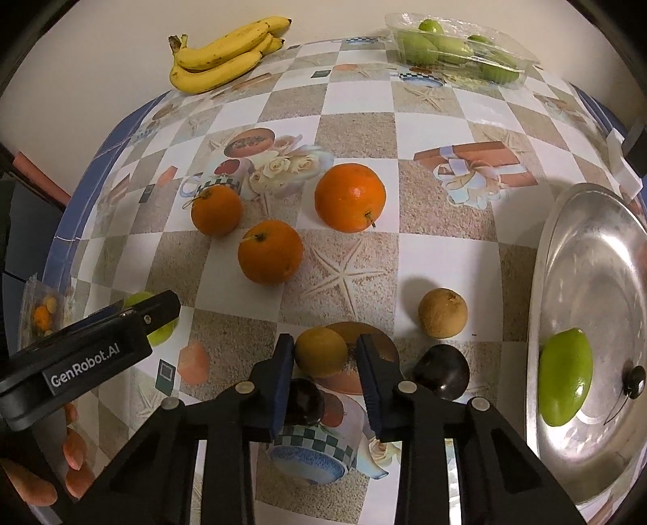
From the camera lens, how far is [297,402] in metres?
0.107

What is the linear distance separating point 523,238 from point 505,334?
0.217ft

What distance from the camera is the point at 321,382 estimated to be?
126mm

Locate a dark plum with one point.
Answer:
[304,400]

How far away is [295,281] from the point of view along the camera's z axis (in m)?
0.147

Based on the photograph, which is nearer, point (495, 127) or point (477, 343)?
point (477, 343)

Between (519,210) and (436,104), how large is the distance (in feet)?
0.409

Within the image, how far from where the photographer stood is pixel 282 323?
141 millimetres

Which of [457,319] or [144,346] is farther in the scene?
[457,319]

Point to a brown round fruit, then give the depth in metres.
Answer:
[443,313], 0.104 metres

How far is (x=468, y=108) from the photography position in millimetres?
163

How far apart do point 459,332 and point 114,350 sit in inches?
6.12

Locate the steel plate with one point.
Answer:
[598,250]

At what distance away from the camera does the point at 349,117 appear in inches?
7.16

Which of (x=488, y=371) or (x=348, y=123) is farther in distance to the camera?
(x=348, y=123)

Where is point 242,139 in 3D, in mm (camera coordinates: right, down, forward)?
(-77, -132, 202)

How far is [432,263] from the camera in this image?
13.3 centimetres

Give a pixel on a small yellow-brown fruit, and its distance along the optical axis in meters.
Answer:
[320, 350], 0.111 meters

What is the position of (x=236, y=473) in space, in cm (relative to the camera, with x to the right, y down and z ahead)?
(-2.0, 4.6, 4.2)

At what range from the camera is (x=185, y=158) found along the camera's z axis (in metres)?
0.217

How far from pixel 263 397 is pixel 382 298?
8.4 centimetres
